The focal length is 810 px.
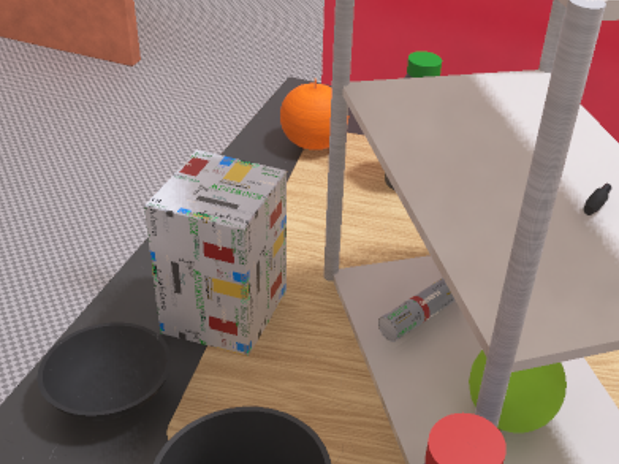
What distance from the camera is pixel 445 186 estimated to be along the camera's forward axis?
461 millimetres

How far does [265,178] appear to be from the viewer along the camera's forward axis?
1.864 ft

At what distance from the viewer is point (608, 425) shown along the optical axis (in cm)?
53.5

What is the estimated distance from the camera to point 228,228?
0.527 meters

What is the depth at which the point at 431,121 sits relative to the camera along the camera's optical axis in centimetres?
52.0

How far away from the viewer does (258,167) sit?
22.78 inches

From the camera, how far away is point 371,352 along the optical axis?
23.18 inches

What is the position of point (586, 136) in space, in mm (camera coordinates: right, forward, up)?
(182, 511, 63)

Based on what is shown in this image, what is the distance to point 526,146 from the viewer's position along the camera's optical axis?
0.499 m

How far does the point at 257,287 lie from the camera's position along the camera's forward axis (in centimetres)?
57.5
